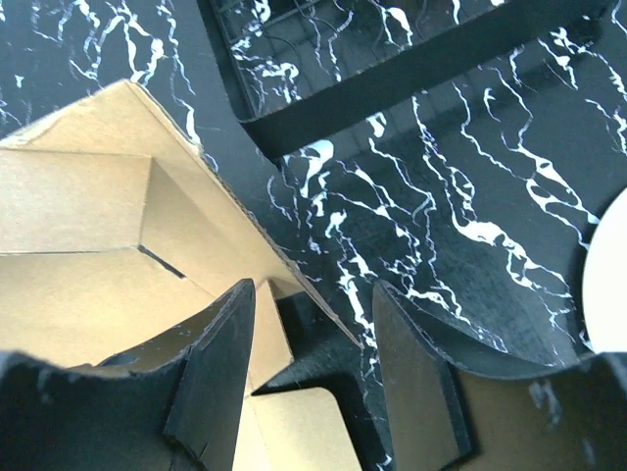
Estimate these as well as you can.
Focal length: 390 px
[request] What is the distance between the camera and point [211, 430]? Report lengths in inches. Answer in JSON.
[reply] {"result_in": 3.5}
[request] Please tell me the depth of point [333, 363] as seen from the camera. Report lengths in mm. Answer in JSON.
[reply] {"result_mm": 269}
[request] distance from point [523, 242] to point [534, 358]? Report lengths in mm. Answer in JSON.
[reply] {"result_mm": 75}
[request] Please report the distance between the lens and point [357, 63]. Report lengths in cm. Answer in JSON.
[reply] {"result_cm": 31.3}
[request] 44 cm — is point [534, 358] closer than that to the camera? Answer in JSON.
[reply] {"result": true}
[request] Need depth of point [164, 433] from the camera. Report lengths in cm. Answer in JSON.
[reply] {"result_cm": 6.3}
